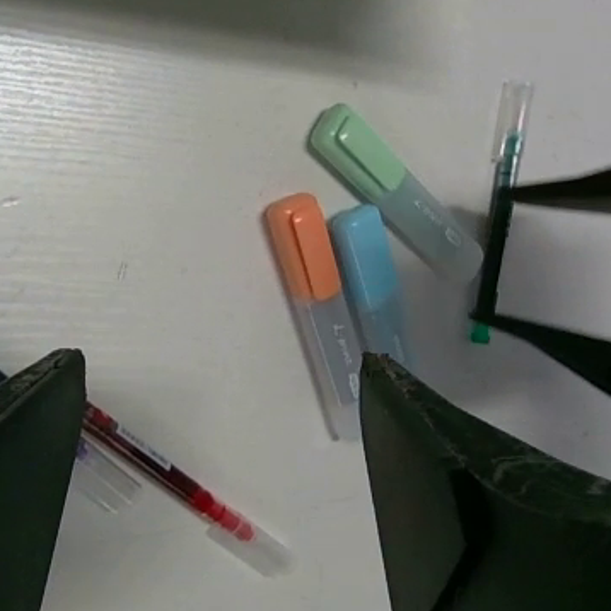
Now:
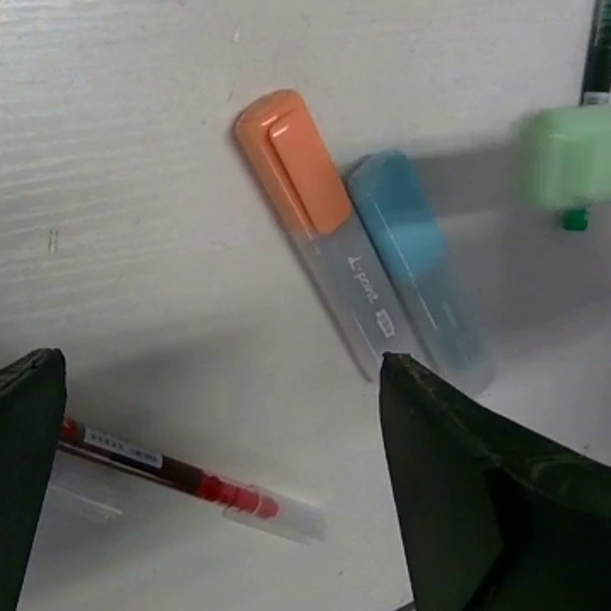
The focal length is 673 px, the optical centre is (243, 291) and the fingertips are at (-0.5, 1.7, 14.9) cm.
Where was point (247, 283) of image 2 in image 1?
[256, 335]
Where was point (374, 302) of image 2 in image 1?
[348, 366]
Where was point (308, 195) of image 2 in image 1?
[312, 269]
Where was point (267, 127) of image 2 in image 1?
[290, 214]
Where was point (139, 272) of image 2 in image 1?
[178, 309]
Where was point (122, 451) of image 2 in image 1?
[142, 448]
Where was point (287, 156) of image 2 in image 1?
[302, 237]
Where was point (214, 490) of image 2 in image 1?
[205, 504]
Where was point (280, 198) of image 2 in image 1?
[292, 270]
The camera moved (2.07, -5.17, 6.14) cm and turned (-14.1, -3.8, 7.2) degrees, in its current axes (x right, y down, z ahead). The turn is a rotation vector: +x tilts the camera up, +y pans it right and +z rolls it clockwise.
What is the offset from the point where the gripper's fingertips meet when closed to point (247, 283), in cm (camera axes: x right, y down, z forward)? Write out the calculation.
Match in image 1: (256, 335)
Lens distortion: small
Corrected for the turn = (256, 335) rotated by (14.1, 3.8, -7.2) degrees = (296, 163)
Disparity in y = 163 - 283 = -120 px
Pixels from centre = 163 - 291 = -128 px
Depth = (focal length · move down - pixels from centre · move ahead) / disparity = (673 · (-5.17) - (-128) · 6.14) / (-120) = (-3479.41 - (-785.92)) / (-120) = -2693.49 / (-120) = 22.4 cm
Right of the camera = (x - centre x) · depth / focal length = (247 - 243) · 22.4 / 673 = 0.1 cm
Down from the camera = (y - centre y) · depth / focal length = (283 - 291) · 22.4 / 673 = -0.3 cm
From the fingertips = (right, down, depth) - fingertips = (0.1, -0.3, 22.4) - (-0.5, 1.7, 14.9) = (0.6, -2.0, 7.5) cm
Between the fingers? no
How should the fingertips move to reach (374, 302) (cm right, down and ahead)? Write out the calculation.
Match in image 1: (348, 366)
Lens distortion: small
Corrected for the turn = (348, 366) rotated by (14.1, 3.8, -7.2) degrees = (393, 183)
Disparity in y = 183 - 302 = -119 px
Pixels from centre = 183 - 291 = -108 px
Depth = (focal length · move down - pixels from centre · move ahead) / disparity = (673 · (-5.17) - (-108) · 6.14) / (-119) = (-3479.41 - (-663.12)) / (-119) = -2816.29 / (-119) = 23.7 cm
Right of the camera = (x - centre x) · depth / focal length = (374 - 243) · 23.7 / 673 = 4.6 cm
Down from the camera = (y - centre y) · depth / focal length = (302 - 291) · 23.7 / 673 = 0.4 cm
From the fingertips = (right, down, depth) - fingertips = (4.6, 0.4, 23.7) - (-0.5, 1.7, 14.9) = (5.1, -1.3, 8.8) cm
Between the fingers? no
